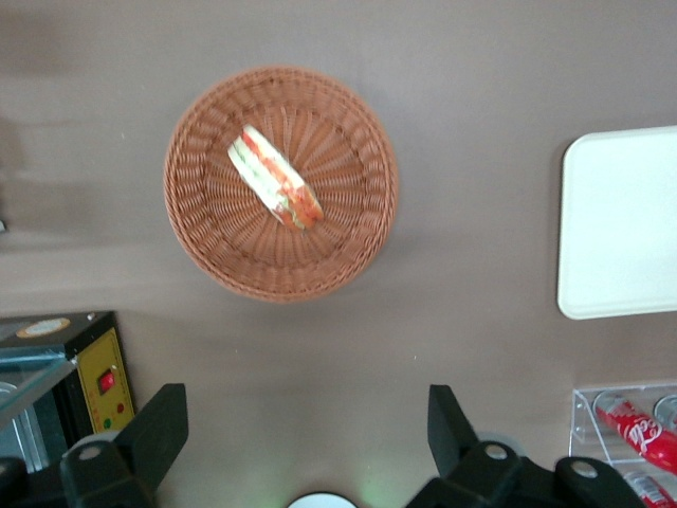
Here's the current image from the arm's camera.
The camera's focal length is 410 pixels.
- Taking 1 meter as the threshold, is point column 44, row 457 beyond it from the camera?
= Nope.
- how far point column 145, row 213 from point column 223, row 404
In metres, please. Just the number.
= 0.318
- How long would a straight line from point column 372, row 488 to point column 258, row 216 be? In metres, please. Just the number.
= 0.494
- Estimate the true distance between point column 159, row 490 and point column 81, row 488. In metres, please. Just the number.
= 0.733
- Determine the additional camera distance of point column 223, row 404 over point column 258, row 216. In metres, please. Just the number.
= 0.088
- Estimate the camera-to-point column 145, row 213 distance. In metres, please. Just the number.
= 0.574
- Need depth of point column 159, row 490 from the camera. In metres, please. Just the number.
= 0.689
